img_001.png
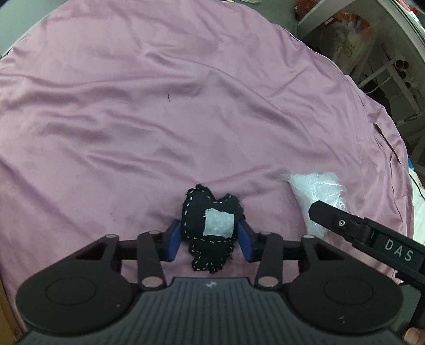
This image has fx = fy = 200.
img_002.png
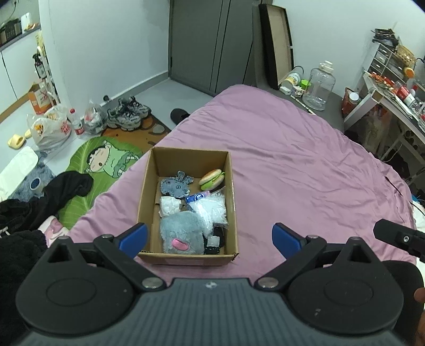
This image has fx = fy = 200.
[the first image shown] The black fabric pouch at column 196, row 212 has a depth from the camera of 5.8 in.
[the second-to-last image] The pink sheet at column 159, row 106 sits 7.1 in from the camera.
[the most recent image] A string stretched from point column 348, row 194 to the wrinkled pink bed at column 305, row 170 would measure 5.8 in.
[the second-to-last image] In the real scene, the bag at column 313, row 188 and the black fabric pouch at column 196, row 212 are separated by 4.2 in, point to point.
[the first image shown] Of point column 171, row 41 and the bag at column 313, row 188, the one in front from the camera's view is the bag at column 313, row 188.
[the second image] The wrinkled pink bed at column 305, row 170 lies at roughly 19.0 in from the camera.
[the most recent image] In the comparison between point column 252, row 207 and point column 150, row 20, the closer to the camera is point column 252, row 207.
